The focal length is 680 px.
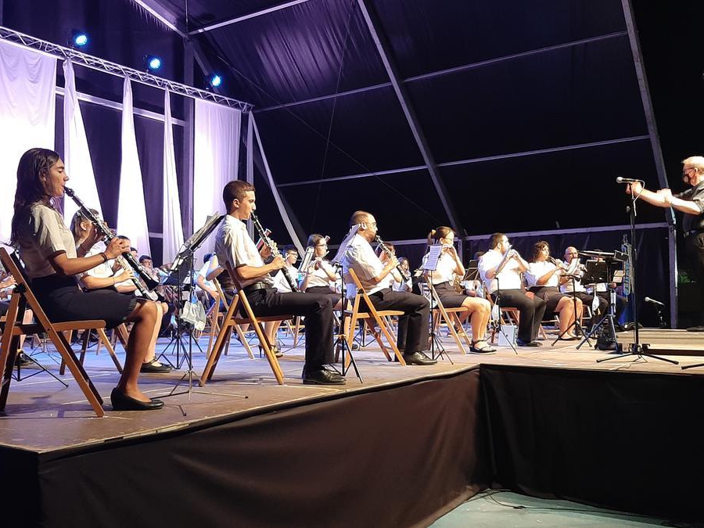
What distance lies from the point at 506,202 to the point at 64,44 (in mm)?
8978

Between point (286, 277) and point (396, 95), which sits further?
point (396, 95)

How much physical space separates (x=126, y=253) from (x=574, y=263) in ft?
25.0

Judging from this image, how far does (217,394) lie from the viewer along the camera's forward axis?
366 cm

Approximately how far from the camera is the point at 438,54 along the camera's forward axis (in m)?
12.3

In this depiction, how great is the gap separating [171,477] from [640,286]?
12312 millimetres

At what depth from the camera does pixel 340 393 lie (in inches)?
137

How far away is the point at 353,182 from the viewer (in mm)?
14889

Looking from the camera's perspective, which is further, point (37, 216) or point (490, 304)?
point (490, 304)

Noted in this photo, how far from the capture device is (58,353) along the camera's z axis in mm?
7592

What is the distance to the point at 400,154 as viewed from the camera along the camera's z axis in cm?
1400

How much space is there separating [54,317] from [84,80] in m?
11.1

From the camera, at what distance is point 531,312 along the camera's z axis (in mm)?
7881

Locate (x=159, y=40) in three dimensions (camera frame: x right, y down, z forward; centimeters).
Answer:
(-408, -473, 1428)

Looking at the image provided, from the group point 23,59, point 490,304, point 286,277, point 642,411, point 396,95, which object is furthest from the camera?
point 396,95

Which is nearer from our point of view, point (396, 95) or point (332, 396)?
point (332, 396)

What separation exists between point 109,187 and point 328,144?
4559 millimetres

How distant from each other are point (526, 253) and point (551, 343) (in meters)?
6.25

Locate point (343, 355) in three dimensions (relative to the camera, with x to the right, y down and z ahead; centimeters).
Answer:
(-6, 60, 450)

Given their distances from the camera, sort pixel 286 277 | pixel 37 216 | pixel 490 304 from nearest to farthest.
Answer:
pixel 37 216 < pixel 286 277 < pixel 490 304

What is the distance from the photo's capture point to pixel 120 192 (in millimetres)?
11888

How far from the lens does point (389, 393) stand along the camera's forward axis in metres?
3.86

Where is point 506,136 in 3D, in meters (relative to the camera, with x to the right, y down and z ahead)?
(2.90, -2.40, 12.98)
